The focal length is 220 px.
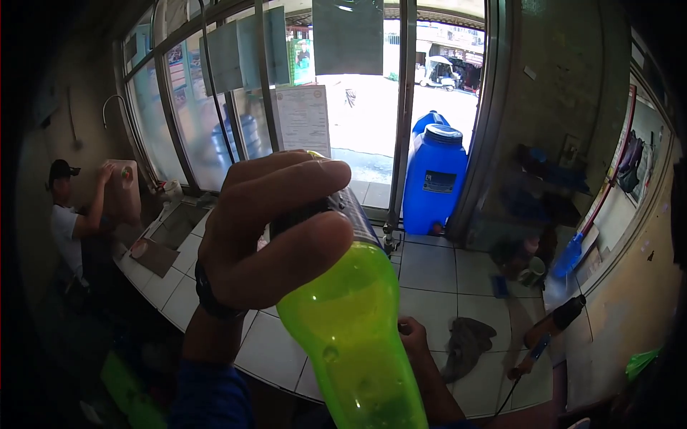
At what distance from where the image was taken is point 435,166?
0.612 m

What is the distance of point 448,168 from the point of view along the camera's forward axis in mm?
612

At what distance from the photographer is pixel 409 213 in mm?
796

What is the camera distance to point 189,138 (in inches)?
56.17

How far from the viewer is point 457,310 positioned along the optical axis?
58.1 cm

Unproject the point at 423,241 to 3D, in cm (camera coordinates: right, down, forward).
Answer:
(27.6, 11.1, 83.7)

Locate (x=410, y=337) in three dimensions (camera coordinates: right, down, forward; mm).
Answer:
(141, 312, 476)

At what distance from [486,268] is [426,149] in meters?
0.490

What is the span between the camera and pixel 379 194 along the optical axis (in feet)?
3.495

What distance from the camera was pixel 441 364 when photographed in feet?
1.507

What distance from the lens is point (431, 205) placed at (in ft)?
2.378

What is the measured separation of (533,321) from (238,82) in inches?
52.20

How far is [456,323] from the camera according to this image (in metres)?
0.521

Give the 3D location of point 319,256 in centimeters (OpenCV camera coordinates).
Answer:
(-1.1, 1.3, 6.6)
